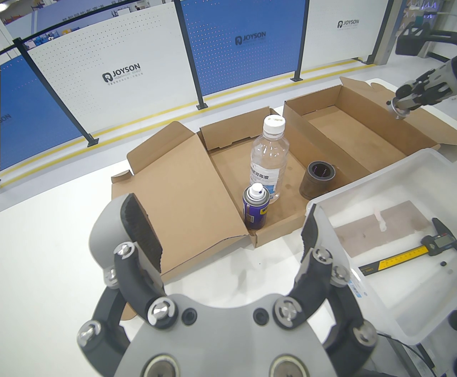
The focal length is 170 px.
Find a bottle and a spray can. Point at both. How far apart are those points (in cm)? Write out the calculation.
Bottle: at (270, 148), depth ≈ 26.3 cm
Spray can: at (256, 196), depth ≈ 26.5 cm
Offset in the image plane ≈ 7.8 cm
Depth offset = 26.5 - 26.3 = 0.2 cm
Straight-line distance = sqrt(offset in the image plane^2 + depth offset^2) = sqrt(7.8^2 + 0.2^2) = 7.8 cm
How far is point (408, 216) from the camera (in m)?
0.32
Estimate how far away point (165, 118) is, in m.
2.15
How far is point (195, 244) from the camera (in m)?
0.29
